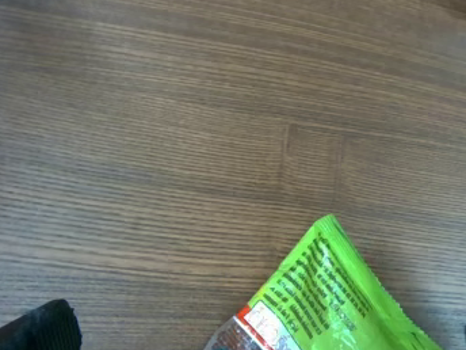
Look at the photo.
Are the gripper and the green packet seen at (320, 349) aligned to within 50 millimetres? Answer yes or no.
Answer: no
How far must you still advance to be level with the green packet seen at (320, 349) (millimeters)?
Answer: 91 millimetres
